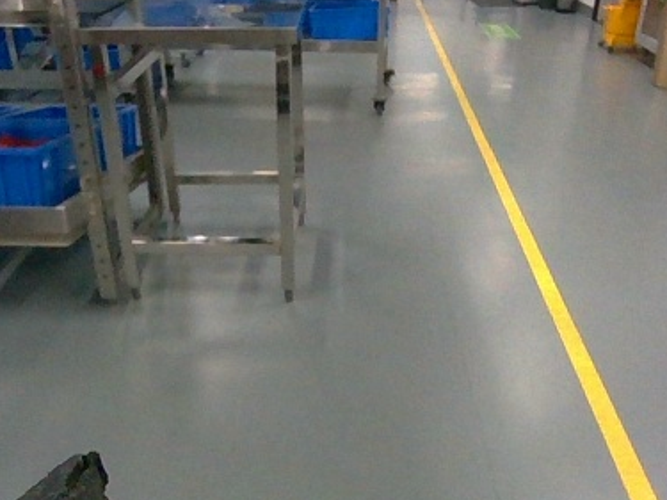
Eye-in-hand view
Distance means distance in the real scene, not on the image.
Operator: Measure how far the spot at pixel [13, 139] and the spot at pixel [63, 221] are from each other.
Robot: Around 0.55 m.
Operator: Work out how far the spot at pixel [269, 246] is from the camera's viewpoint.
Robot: Around 2.06 m.
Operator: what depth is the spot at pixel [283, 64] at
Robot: Around 1.84 m.
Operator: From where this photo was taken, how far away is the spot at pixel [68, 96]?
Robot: Around 1.82 m.
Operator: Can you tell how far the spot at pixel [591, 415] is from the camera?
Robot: Around 1.67 m.
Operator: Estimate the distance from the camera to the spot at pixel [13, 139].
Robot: Around 2.23 m.
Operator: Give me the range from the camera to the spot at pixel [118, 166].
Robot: Around 1.98 m.
